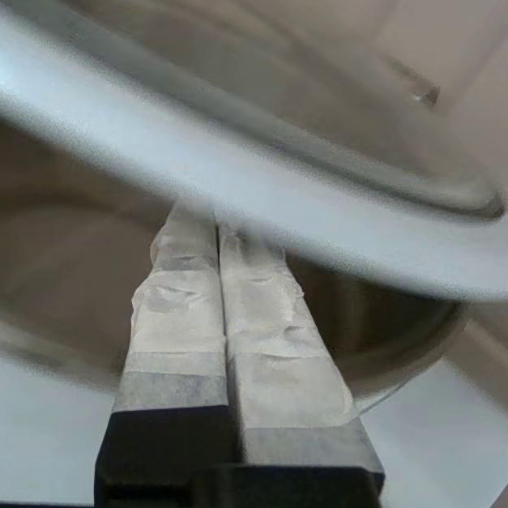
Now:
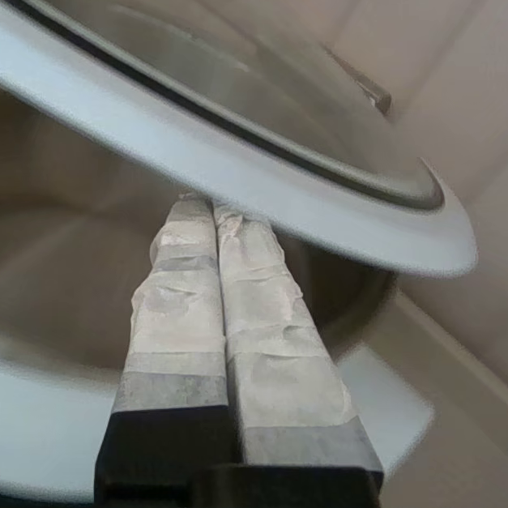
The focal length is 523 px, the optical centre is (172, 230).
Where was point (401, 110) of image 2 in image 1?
[450, 104]
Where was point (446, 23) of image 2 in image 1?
[501, 10]
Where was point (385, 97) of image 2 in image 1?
[432, 90]
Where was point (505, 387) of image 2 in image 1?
out of view
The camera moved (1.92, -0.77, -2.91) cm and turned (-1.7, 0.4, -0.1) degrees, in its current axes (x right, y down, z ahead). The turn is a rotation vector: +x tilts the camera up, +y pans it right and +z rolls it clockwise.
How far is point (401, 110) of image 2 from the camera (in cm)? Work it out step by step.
Match in image 1: (450, 104)
Lens distortion: small
With the camera's turn undone = (450, 104) rotated by (1.7, -0.4, 0.1) degrees = (448, 88)
Parallax in x = 448 - 401 = 47 px
Pixels from centre = 448 - 172 = 276 px
Depth = (focal length × move right - pixels from centre × move ahead) / parallax = (523 × 1.92 - 276 × (-2.91)) / 47 = (1004.16 - (-803.16)) / 47 = 1807.32 / 47 = 38.5 cm
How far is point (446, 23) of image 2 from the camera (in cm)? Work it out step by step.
Match in image 1: (501, 10)
Lens distortion: too large to triangulate
Depth by eye ≈ 35.0 cm
